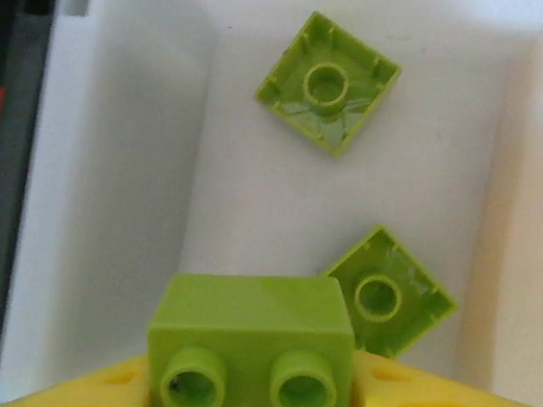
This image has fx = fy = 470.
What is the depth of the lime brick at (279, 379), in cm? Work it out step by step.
Physical size ~ 3.2 cm
Opposite edges: (150, 379), (352, 379)
Size in pixels = 352 - 150 = 202 px
Depth = focal length * physical size / size in pixels = 470 * 3.2 / 202 = 7.4 cm
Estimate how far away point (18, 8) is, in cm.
10.0
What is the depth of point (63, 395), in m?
0.072
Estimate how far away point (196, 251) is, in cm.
16.8
